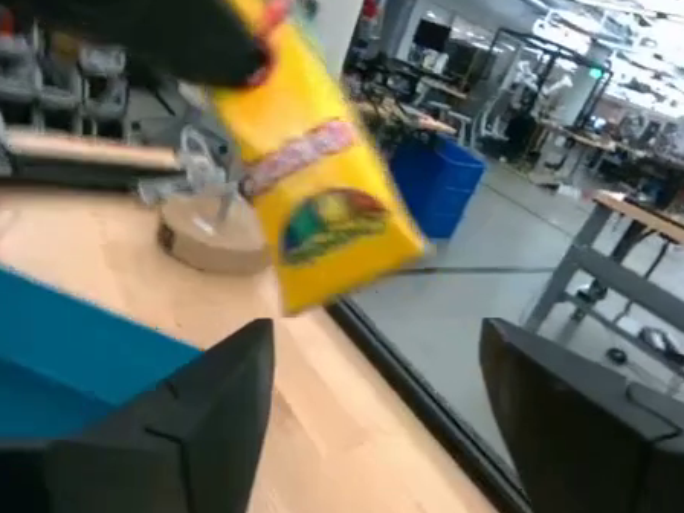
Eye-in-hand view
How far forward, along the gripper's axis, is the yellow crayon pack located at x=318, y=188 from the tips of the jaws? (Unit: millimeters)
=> 25 millimeters
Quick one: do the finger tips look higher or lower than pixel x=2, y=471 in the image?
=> higher
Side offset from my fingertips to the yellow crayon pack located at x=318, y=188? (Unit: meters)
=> 0.013 meters to the left
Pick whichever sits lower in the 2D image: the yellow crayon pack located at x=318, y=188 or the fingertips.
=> the fingertips
